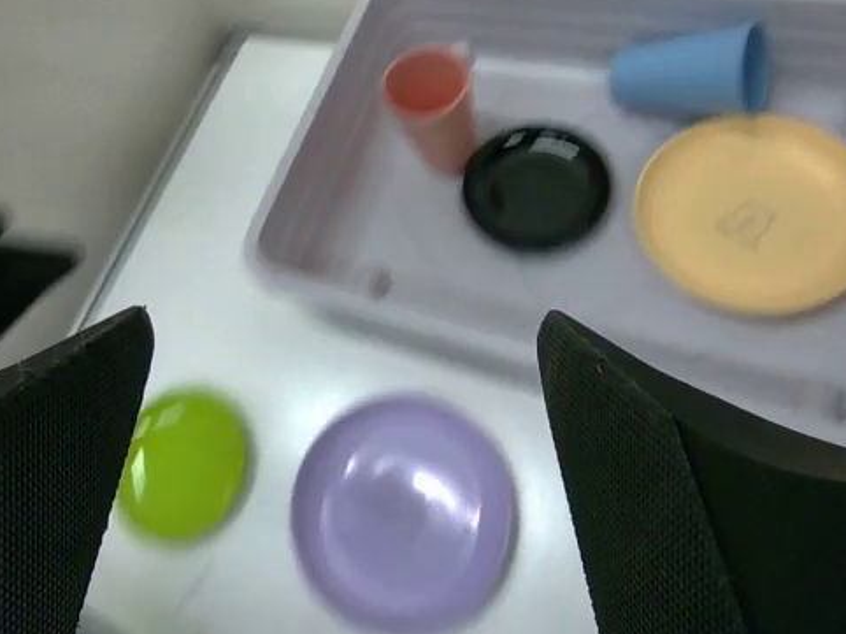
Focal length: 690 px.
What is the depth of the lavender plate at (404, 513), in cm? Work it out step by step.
Physical size ≈ 20.2 cm
Opposite edges: (292, 515), (516, 515)
Size in pixels = 516 - 292 = 224 px
Depth = focal length × physical size / size in pixels = 690 × 20.2 / 224 = 62.2 cm
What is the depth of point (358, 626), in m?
0.578
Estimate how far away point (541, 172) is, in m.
0.705
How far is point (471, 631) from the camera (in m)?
0.557
